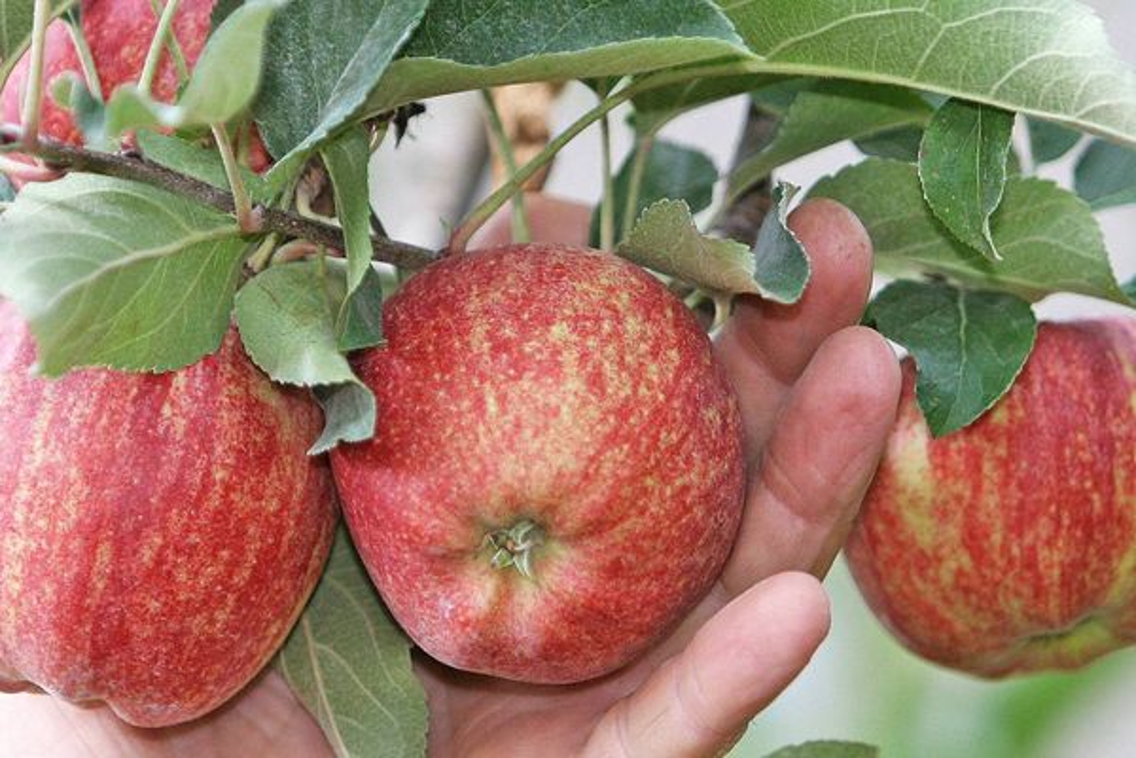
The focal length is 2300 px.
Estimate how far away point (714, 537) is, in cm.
39.6
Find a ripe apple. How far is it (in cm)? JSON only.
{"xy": [544, 461], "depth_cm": 37.7}
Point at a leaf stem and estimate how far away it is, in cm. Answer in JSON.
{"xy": [534, 167], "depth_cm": 41.4}
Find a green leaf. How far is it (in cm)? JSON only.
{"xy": [1017, 230], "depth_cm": 44.2}
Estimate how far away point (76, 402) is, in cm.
38.7
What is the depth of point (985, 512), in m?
0.462
